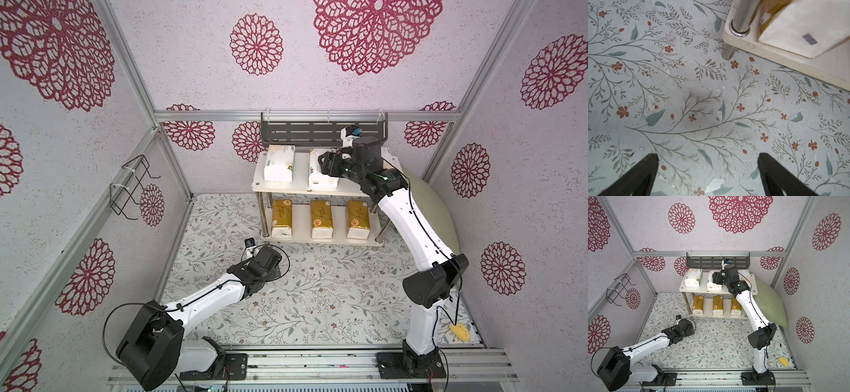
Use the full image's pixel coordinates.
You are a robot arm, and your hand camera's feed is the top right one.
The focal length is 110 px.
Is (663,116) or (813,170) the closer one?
(663,116)

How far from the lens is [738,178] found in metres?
0.17

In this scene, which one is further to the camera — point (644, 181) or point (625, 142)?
point (625, 142)

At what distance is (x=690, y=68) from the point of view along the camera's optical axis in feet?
0.64

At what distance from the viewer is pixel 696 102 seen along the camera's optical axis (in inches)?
7.26

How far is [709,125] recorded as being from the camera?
0.18 metres

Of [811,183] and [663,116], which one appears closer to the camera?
[663,116]

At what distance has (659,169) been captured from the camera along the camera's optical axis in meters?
0.15

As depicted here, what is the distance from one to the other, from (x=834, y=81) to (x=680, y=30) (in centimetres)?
26.6

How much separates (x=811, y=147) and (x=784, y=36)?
185 mm

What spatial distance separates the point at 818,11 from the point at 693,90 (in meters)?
0.17

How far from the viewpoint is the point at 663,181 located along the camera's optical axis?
0.499ft

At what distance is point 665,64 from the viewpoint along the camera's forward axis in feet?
0.62

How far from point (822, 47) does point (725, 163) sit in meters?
0.19

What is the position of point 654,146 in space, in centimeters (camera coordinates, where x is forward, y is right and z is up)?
(15.8, -9.8, -6.9)

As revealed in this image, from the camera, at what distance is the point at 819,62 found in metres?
0.17

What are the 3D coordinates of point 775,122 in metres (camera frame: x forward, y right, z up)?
(0.204, 0.099, -0.041)

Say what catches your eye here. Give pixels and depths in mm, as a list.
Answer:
- floral table (680, 101): 180 mm
